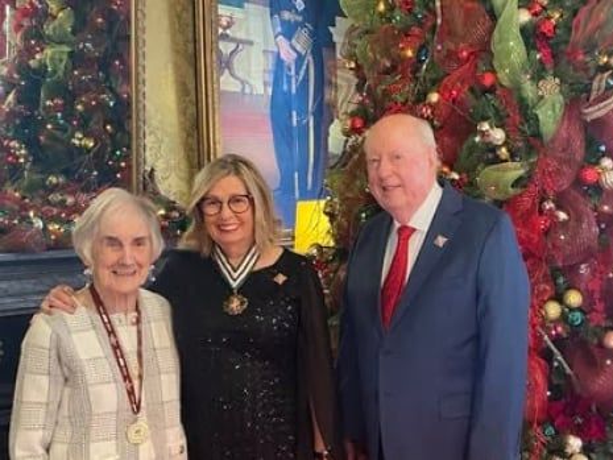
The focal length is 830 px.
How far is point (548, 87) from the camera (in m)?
2.514
